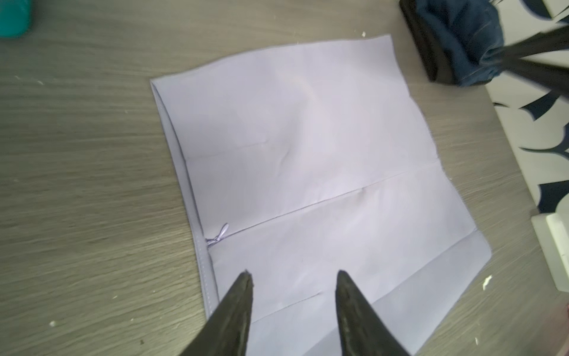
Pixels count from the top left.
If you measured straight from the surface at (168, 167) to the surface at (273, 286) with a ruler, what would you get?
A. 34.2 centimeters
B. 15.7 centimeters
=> B
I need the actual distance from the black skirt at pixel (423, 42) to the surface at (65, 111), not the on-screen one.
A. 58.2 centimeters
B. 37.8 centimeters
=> A
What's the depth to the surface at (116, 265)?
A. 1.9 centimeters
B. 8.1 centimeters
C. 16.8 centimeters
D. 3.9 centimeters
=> C
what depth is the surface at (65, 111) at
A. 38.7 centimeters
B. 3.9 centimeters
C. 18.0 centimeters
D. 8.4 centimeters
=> C
